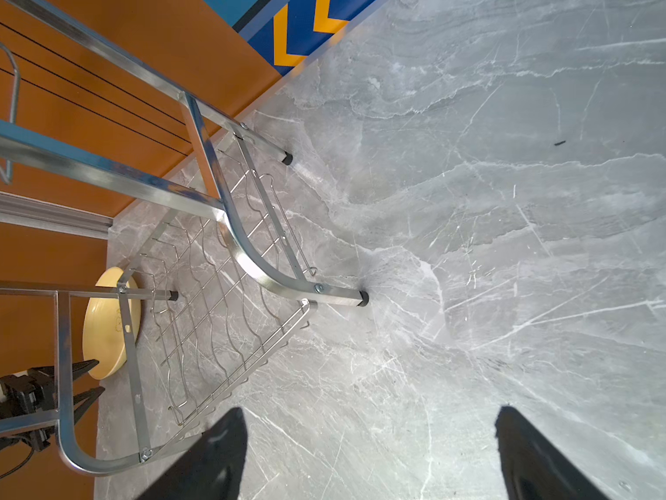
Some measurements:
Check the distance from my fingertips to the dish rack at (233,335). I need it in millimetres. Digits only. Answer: 391
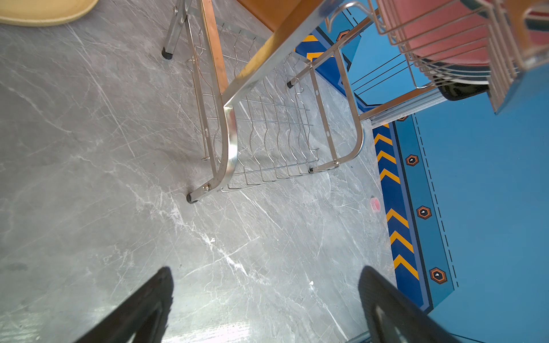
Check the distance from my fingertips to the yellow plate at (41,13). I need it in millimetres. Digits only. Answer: 373
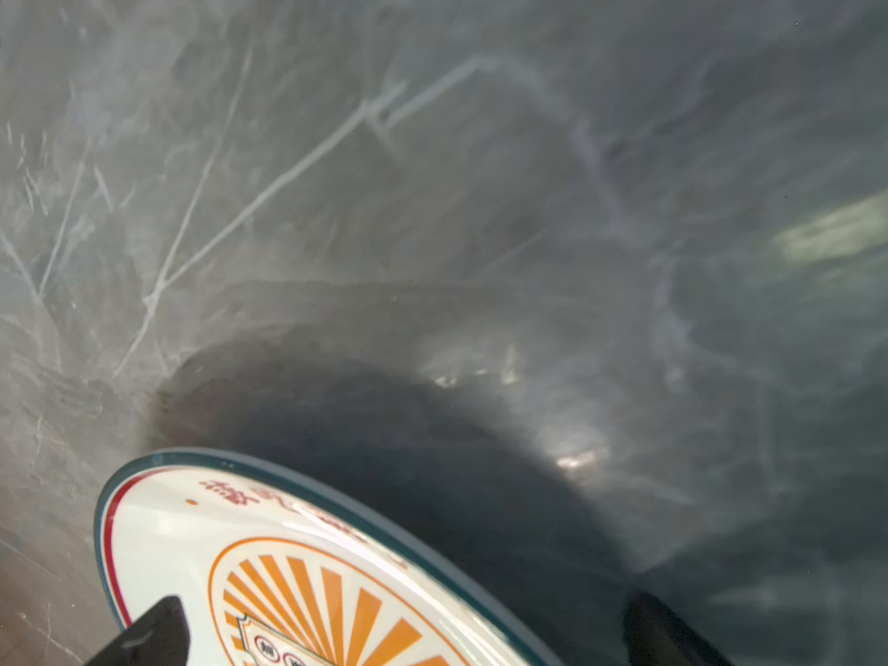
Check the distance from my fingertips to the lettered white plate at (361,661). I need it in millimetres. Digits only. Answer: 58
